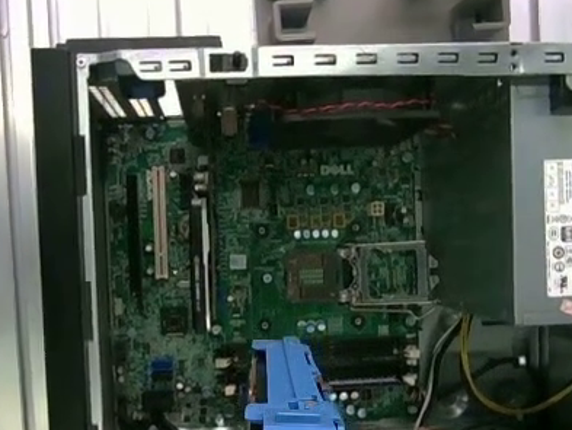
Find the distance between point [424, 368] and the camera. No need to be exact. Answer: 471 millimetres
How far off is point [13, 381] from whoever took this picture? No need to be exact. Answer: 448 millimetres
In this picture, how far from the camera is point [83, 261]? No need to be exact. Answer: 294 millimetres
Determine whether point [275, 161] is positioned farther from the camera than point [265, 417]. (yes/no) Answer: Yes
Give the depth of point [382, 169] relative to the camera. No need to be exact. Answer: 471 millimetres
